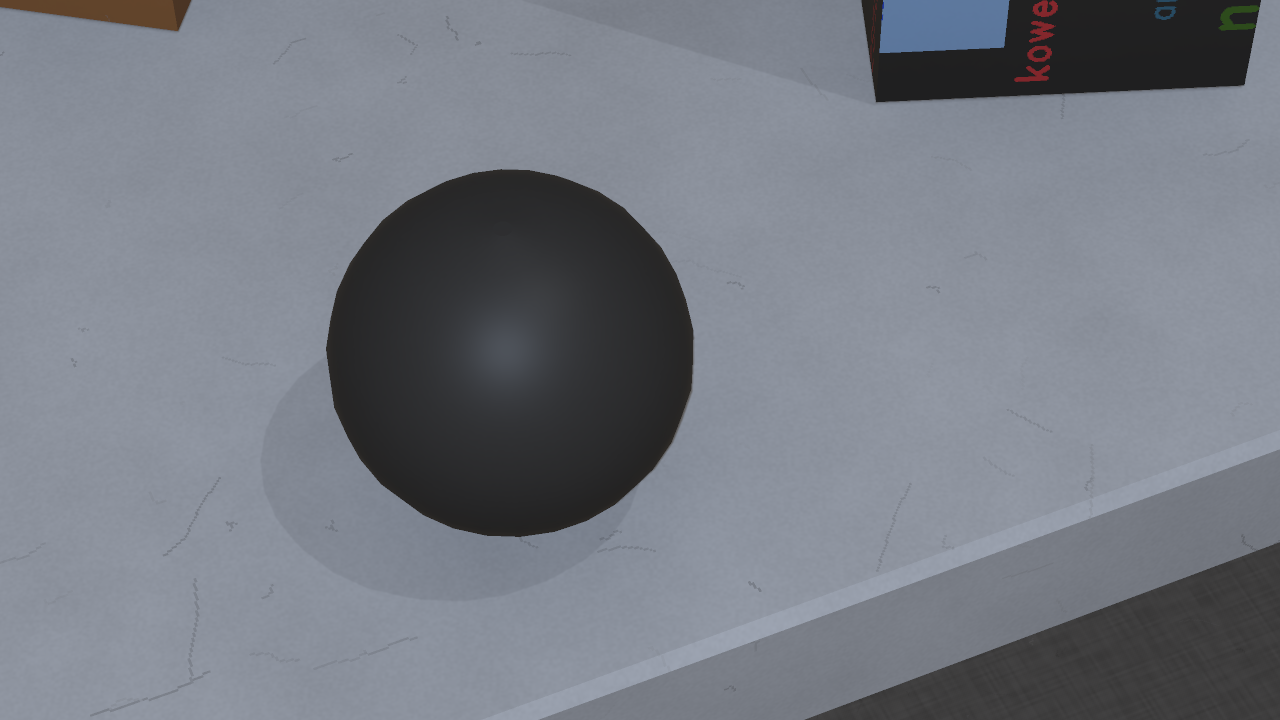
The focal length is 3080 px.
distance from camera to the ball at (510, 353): 42 centimeters
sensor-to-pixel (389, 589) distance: 45 centimeters
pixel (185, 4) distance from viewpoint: 53 centimeters
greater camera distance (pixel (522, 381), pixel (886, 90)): pixel (886, 90)
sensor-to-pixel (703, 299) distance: 49 centimeters
